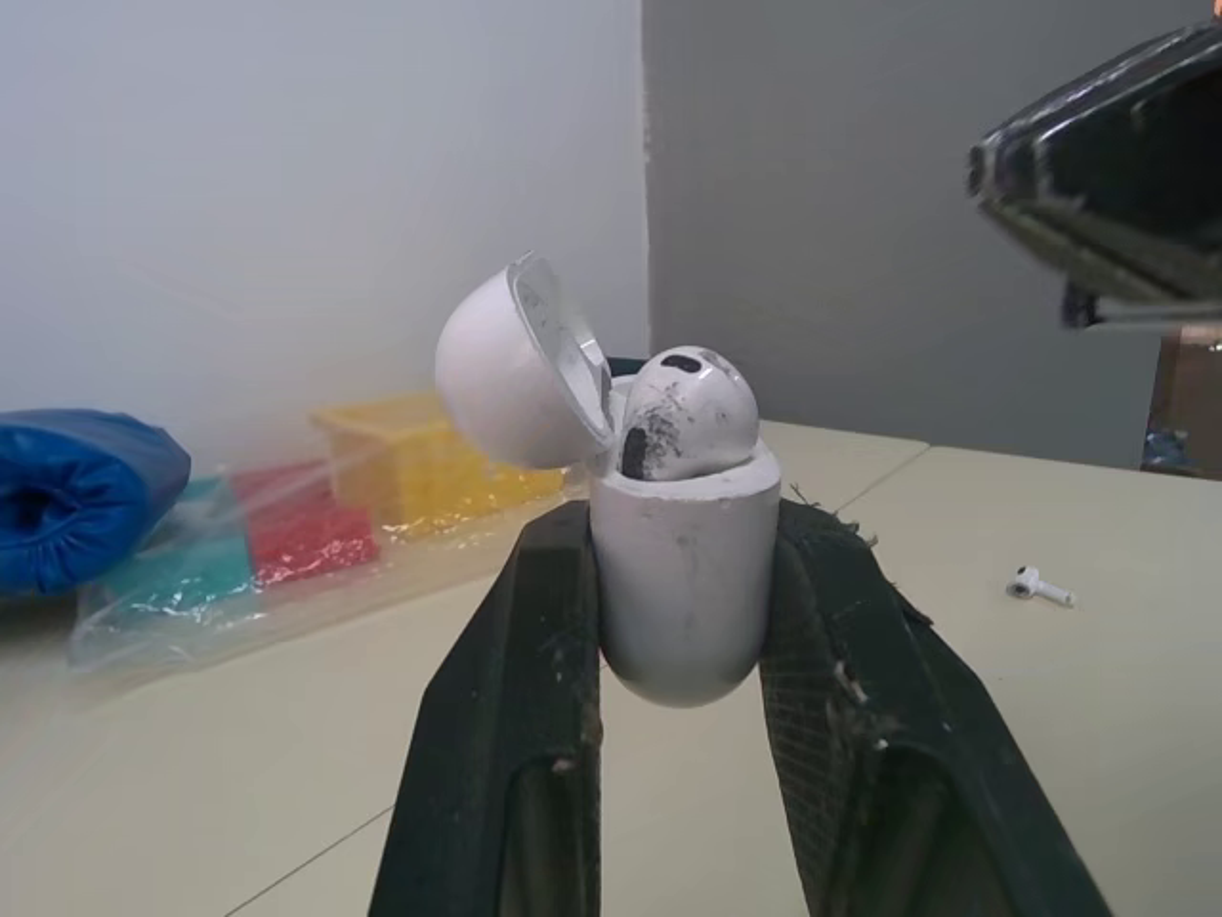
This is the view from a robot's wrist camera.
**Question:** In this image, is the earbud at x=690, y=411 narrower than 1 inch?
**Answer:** yes

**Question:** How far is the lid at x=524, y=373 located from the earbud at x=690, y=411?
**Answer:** approx. 0.7 inches

